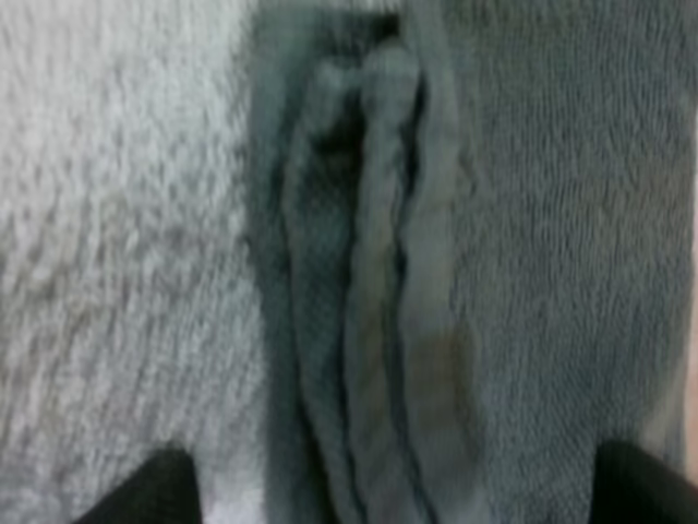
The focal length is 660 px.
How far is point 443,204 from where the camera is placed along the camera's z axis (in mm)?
151

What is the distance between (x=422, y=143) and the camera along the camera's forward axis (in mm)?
144

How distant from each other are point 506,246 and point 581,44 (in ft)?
0.227

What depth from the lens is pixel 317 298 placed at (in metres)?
0.131

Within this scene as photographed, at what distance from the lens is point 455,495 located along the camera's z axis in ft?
0.551

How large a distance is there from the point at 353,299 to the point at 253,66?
0.049 m

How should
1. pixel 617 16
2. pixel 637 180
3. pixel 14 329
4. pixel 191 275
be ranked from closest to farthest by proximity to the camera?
pixel 14 329 < pixel 191 275 < pixel 637 180 < pixel 617 16

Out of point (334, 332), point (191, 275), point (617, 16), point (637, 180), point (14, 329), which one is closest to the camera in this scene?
point (14, 329)

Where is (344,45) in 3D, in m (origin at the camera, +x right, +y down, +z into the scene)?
(-0.004, -0.042, 0.124)

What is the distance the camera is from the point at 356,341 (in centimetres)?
13.8

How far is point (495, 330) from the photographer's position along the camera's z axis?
0.563 ft

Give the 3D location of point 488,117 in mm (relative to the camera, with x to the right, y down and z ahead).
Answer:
(30, -38, 162)

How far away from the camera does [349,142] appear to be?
128mm

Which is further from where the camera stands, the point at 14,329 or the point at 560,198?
the point at 560,198

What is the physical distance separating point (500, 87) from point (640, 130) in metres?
0.038

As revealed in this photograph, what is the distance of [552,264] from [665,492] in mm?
77

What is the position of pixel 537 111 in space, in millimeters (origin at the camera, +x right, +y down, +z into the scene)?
(44, -41, 169)

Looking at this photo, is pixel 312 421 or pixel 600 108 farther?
pixel 600 108

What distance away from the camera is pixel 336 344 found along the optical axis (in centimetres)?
13.7

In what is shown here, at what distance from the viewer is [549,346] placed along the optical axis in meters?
0.161

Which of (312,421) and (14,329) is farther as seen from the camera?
(312,421)

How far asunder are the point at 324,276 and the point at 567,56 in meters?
0.092

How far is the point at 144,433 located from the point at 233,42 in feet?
0.212
